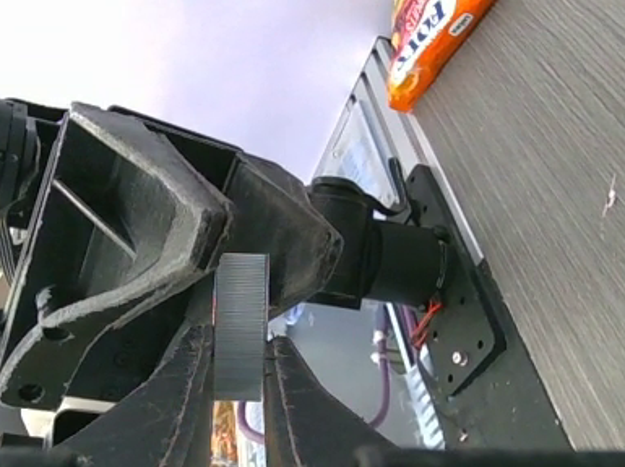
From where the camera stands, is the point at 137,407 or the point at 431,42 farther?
the point at 431,42

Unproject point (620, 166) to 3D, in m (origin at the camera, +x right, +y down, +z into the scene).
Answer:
(0.168, -0.036, 0.366)

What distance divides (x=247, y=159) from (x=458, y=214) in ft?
1.081

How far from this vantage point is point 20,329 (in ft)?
0.643

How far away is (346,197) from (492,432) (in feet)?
0.599

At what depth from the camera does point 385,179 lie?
624mm

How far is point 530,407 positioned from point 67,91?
560mm

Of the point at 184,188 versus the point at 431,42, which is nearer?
the point at 184,188

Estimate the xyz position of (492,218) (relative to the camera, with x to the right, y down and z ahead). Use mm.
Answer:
(127, -10, 466)

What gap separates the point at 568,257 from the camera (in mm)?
389

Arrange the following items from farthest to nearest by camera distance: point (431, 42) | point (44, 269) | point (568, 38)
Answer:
point (431, 42)
point (568, 38)
point (44, 269)

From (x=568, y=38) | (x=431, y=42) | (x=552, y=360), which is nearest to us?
(x=552, y=360)

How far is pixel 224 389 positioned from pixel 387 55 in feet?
1.925

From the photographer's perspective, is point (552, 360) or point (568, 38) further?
point (568, 38)

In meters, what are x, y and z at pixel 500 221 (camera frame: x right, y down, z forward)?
(0.129, -0.008, 0.455)

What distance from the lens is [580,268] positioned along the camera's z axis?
37.8 centimetres

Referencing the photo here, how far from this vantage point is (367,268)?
1.513 feet

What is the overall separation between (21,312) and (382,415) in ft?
1.332

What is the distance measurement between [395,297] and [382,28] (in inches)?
13.68

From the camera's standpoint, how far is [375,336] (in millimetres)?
579

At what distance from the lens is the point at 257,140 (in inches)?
30.57

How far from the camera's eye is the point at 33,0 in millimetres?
611

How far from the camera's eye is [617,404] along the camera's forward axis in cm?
33.6
